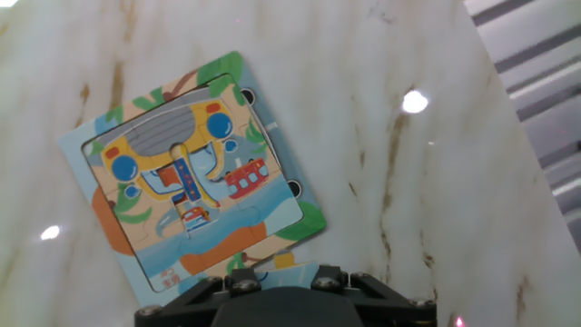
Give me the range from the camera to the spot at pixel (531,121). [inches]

About 12.4 inches.

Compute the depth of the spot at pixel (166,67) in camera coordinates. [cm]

About 30.3 centimetres.

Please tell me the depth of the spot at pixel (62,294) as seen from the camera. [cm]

About 29.8 centimetres.

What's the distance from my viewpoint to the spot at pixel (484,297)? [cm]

About 31.0 centimetres.

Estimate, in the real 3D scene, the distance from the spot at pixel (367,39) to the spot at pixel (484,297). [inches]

About 8.4 inches.

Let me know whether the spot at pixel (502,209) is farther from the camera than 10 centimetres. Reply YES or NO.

YES.

